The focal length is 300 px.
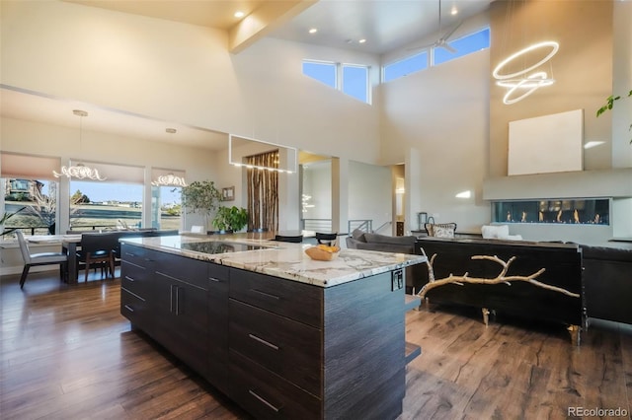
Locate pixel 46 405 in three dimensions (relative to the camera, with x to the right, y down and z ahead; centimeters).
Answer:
(-167, 122, 183)

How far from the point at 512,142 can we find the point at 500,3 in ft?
10.4

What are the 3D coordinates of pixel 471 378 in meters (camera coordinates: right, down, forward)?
(1.14, 1.24, 2.17)

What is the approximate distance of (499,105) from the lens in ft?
22.1

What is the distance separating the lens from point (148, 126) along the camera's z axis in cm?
621

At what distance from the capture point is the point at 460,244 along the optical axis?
336cm

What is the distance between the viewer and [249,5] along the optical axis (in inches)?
171

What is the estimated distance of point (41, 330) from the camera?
298 centimetres

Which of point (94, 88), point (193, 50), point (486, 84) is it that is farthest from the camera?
point (486, 84)

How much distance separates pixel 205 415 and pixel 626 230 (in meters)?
7.37

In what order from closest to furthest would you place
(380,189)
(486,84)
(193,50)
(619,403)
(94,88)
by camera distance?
(619,403) < (94,88) < (193,50) < (486,84) < (380,189)

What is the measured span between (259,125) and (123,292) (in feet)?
12.5

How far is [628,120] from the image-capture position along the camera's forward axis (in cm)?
548

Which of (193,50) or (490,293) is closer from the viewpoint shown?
(490,293)

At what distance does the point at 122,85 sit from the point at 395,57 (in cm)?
718

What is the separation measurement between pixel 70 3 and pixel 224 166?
508 cm

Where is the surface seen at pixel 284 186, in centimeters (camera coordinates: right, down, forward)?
(-69, -51, 655)

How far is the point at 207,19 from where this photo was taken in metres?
4.66

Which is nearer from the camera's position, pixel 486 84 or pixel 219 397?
pixel 219 397

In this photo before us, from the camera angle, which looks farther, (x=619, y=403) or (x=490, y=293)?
(x=490, y=293)

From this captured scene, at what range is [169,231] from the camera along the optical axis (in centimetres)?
641

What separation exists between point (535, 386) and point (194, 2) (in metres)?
5.70

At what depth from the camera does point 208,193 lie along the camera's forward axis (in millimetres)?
8039
